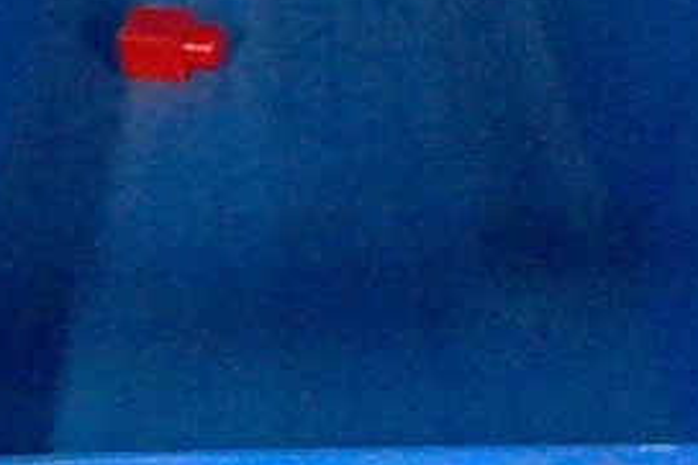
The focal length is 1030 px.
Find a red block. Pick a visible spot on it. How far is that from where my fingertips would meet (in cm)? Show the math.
Where the fingertips would meet: at (321, 357), depth: about 10.1 cm
Red block: at (165, 44), depth: about 59.6 cm
Forward = object depth - fingertip depth = 59.6 - 10.1 = 49.5 cm
Right of the fingertips: about -4.6 cm
Down from the fingertips: about -6.9 cm
Distance = sqrt(forward^2 + right^2 + down^2) = sqrt(49.5^2 + (-4.6)^2 + (-6.9)^2) = 50.2 cm
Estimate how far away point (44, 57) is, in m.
0.615
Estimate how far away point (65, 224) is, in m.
0.525
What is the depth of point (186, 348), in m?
0.465
